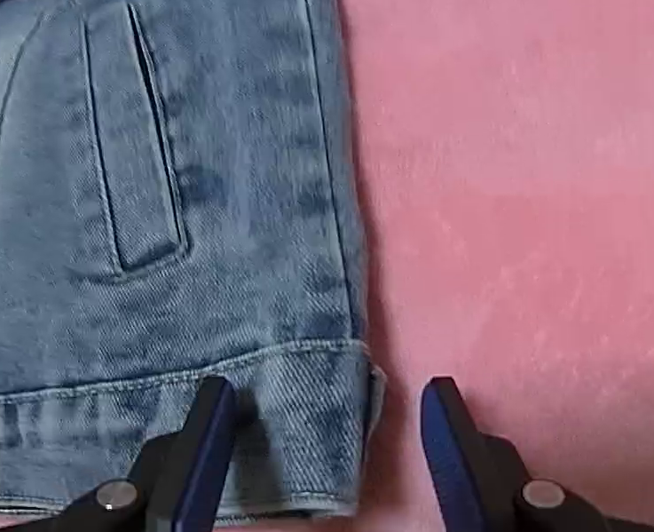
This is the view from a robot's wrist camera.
How far does the camera sit from the spot at pixel (x=554, y=387)?

13.0 cm

Which has the lower depth value, the spot at pixel (x=407, y=17) or the spot at pixel (x=334, y=182)?

The spot at pixel (x=334, y=182)

Is the separation between the spot at pixel (x=271, y=313) and the camera under 7 cm?

No

What depth does the camera see the spot at pixel (x=70, y=282) at?

16.6 cm

At what distance from the camera does the spot at pixel (x=323, y=27) appear?

17.2 cm

depth of the spot at pixel (x=287, y=53)

17.1 cm

